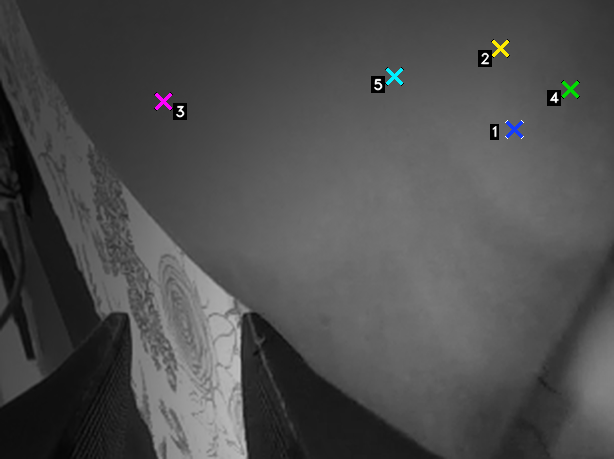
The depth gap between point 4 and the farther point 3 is 0.08 m.
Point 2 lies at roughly 0.07 m from the camera.
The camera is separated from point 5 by 0.09 m.
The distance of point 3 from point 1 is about 0.09 m.
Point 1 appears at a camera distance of 0.08 m.
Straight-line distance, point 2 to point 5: 0.02 m.
